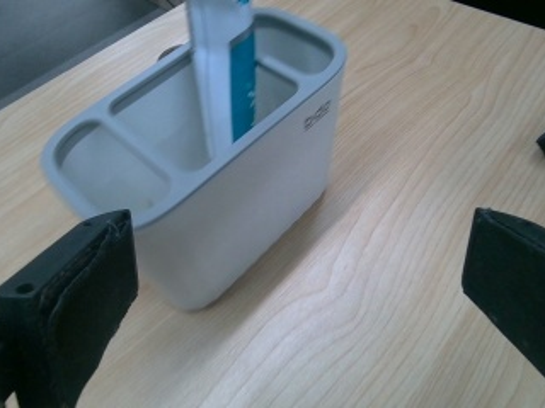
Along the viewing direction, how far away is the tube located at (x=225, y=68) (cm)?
Its depth is about 17.9 cm.
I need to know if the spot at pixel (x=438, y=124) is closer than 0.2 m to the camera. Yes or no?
No
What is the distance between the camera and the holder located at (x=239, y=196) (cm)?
Approximately 17.4 cm.
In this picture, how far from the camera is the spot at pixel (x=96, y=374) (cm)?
21.4 cm or so.
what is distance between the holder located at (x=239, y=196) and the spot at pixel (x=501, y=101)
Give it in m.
roughly 0.265 m
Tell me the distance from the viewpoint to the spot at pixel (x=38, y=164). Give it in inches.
Maybe 12.1 in.
